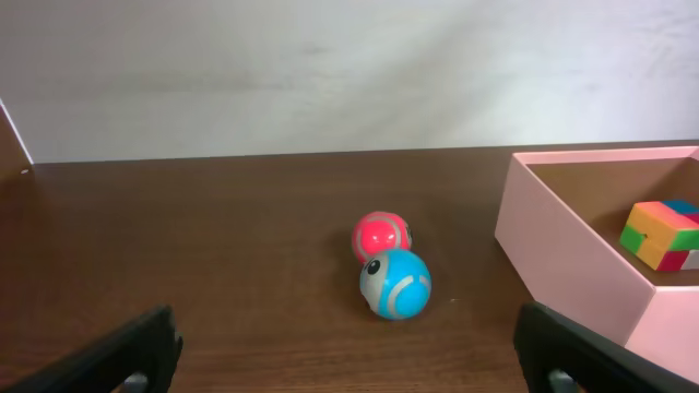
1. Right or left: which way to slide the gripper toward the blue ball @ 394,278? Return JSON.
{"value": "right"}
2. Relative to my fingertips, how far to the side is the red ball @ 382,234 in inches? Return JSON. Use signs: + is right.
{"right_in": 1.2}
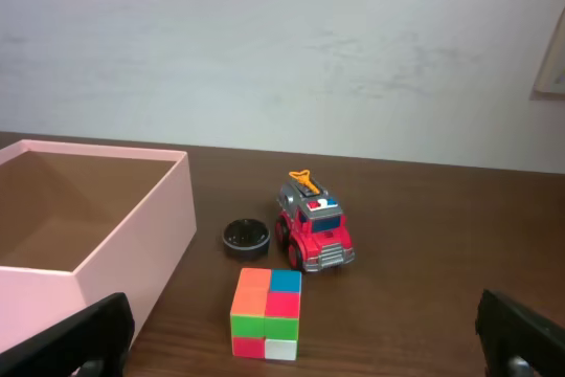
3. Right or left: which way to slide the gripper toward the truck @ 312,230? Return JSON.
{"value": "right"}
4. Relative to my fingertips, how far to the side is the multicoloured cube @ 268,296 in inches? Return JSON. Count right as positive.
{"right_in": -0.9}
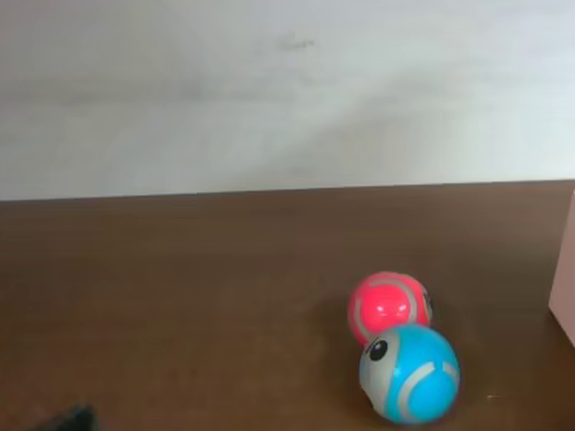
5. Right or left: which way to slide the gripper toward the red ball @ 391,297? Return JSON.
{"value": "right"}
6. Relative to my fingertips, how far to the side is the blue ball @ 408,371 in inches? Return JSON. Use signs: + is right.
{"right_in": 1.4}
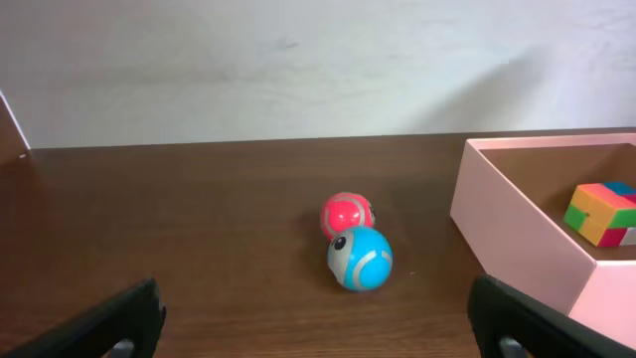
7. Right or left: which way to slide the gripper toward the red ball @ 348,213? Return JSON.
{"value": "right"}
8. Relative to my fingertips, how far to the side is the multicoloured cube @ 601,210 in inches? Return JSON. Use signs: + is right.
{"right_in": 11.6}
